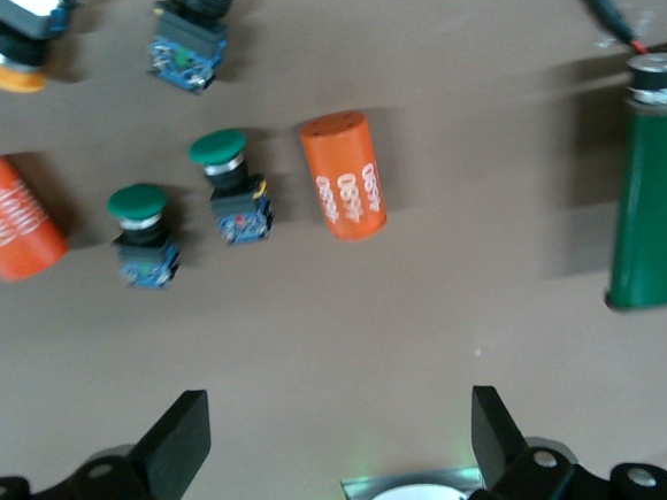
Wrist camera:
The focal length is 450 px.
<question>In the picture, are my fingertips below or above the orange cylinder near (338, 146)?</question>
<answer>below</answer>
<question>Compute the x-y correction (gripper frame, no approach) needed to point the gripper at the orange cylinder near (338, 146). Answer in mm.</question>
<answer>left 11 mm, then up 104 mm</answer>
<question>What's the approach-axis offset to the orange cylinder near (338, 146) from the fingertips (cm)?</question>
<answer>12.8 cm</answer>
